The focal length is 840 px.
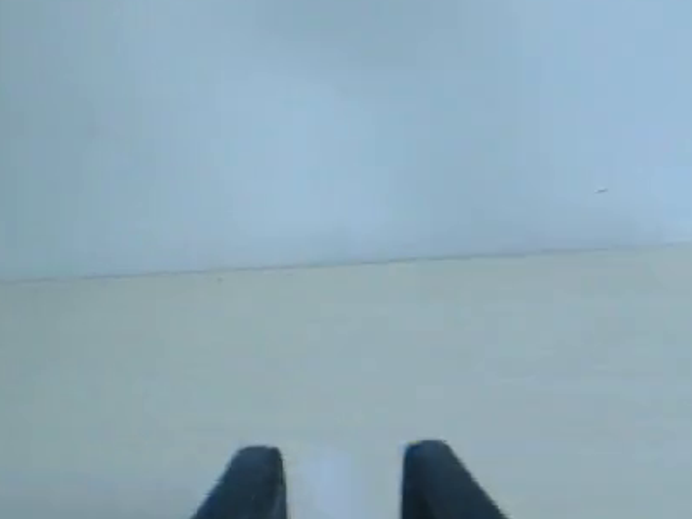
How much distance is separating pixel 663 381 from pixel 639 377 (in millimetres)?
12

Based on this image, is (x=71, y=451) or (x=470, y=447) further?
(x=71, y=451)

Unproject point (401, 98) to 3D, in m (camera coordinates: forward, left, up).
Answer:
(0.504, -0.033, 0.096)

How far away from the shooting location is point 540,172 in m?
0.517

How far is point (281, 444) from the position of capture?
45.5 cm

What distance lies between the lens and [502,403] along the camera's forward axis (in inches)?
17.48

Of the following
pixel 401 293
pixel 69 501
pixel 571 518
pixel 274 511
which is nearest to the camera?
pixel 274 511

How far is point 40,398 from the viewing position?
0.537 m

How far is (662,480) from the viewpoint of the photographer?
38.5 centimetres

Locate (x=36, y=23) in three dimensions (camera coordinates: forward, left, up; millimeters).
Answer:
(524, 191, 146)

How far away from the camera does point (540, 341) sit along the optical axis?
0.475 meters

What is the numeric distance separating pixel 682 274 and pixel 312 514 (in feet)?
0.928

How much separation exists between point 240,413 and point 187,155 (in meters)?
0.185

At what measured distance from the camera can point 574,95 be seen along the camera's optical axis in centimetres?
48.0

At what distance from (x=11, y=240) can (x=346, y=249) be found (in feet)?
0.875

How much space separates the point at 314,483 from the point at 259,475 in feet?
0.786

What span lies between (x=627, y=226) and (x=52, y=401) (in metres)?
0.377

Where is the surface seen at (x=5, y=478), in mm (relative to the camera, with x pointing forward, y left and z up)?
(479, 194, -125)

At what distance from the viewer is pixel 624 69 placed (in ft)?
1.523

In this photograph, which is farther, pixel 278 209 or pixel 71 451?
pixel 278 209

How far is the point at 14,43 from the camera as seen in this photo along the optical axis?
53.6 centimetres

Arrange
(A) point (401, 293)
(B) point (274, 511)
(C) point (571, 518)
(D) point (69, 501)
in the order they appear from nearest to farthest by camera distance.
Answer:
(B) point (274, 511) < (C) point (571, 518) < (D) point (69, 501) < (A) point (401, 293)

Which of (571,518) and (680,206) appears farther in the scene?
(680,206)
